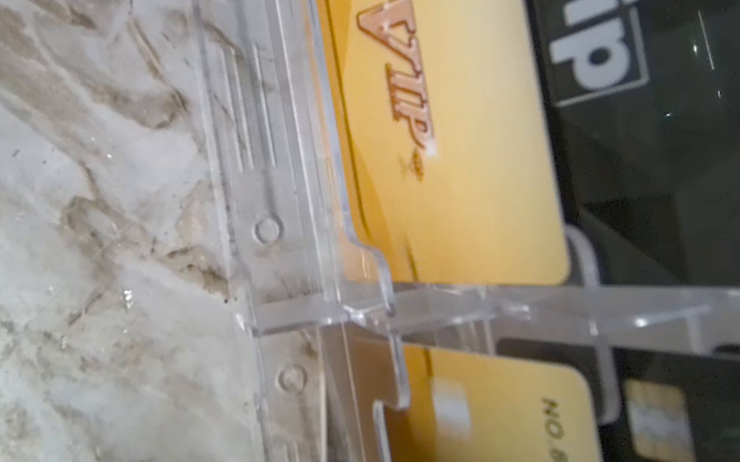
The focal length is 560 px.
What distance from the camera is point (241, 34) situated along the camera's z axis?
5.65 inches

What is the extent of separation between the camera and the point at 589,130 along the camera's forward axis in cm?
8.8

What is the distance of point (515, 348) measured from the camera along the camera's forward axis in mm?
97

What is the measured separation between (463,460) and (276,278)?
0.065 meters

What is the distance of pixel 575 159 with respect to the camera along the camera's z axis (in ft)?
0.296

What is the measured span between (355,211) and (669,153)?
0.191ft

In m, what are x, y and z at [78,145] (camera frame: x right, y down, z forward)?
(-0.076, -0.021, 0.137)

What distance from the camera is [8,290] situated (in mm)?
135

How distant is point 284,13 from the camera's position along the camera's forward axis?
146mm

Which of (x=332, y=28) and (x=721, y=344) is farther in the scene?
(x=332, y=28)

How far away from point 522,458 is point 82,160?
119 millimetres

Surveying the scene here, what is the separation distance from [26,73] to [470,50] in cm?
11.3

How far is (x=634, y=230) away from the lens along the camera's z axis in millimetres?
86

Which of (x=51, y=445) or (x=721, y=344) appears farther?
(x=51, y=445)

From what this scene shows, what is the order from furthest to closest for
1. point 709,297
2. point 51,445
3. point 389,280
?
point 51,445 > point 389,280 > point 709,297

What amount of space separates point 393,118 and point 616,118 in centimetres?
3.8

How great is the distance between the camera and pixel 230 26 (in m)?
0.143

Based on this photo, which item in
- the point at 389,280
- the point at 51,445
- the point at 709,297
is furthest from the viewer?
the point at 51,445

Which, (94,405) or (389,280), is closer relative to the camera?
(389,280)

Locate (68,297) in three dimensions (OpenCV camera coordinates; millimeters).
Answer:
(-77, 16, 138)

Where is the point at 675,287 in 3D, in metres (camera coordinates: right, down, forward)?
(0.043, 0.007, 0.084)

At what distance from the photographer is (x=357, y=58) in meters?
0.111

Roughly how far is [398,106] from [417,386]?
50 mm
